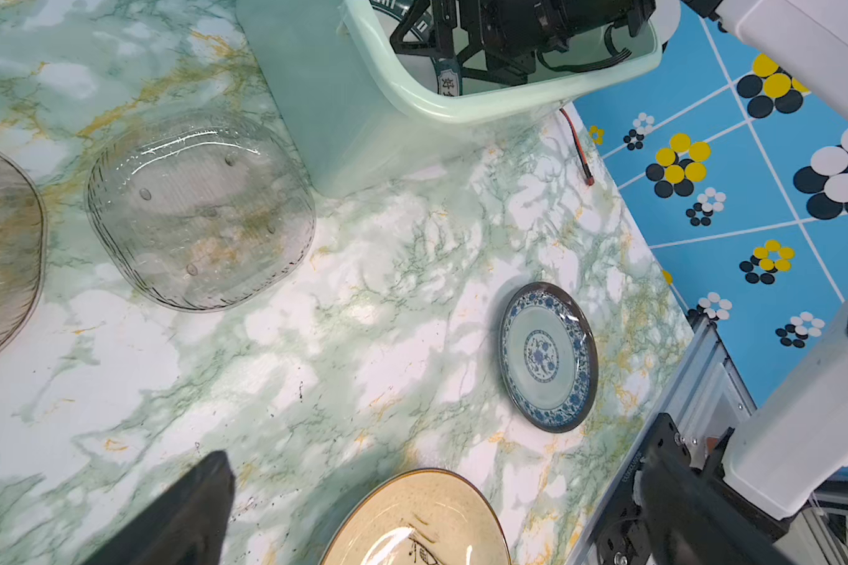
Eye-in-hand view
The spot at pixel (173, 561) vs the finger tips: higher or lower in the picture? In the picture, the spot at pixel (173, 561) appears lower than the finger tips.
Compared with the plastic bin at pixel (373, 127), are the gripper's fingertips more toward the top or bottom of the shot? The gripper's fingertips are nearer the bottom of the shot than the plastic bin at pixel (373, 127).
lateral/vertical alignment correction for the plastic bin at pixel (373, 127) Go 4 cm left and 2 cm up.
